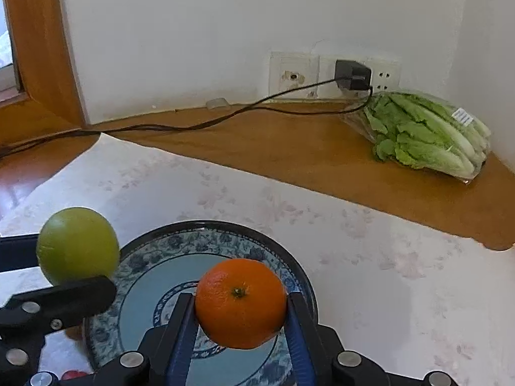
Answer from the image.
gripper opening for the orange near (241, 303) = 33 mm.
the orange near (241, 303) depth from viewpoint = 102 mm.
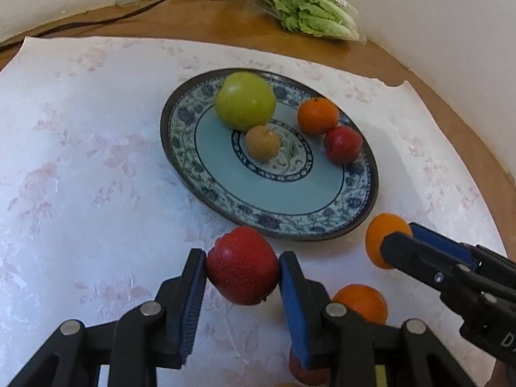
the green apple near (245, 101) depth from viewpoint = 180 mm.
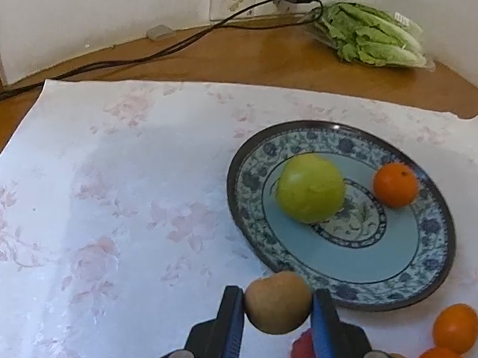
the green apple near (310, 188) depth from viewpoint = 193 mm.
